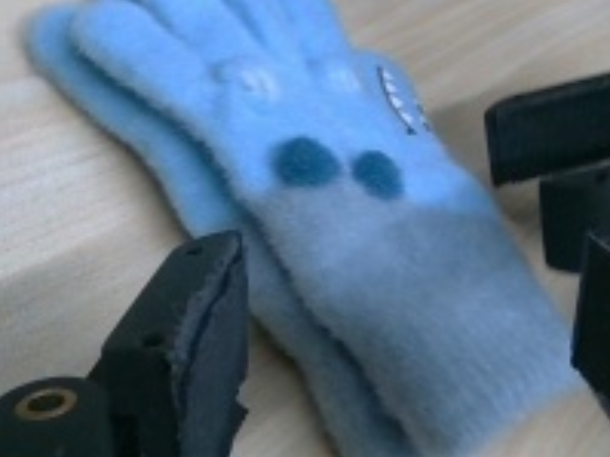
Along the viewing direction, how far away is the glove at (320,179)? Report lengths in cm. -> 13.4 cm
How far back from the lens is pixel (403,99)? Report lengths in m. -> 0.172 m
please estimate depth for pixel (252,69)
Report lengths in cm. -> 14.1 cm
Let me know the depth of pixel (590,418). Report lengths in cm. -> 18.9 cm
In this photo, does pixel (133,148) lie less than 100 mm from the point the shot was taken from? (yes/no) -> no
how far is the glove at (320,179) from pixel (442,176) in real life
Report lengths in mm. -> 37 mm
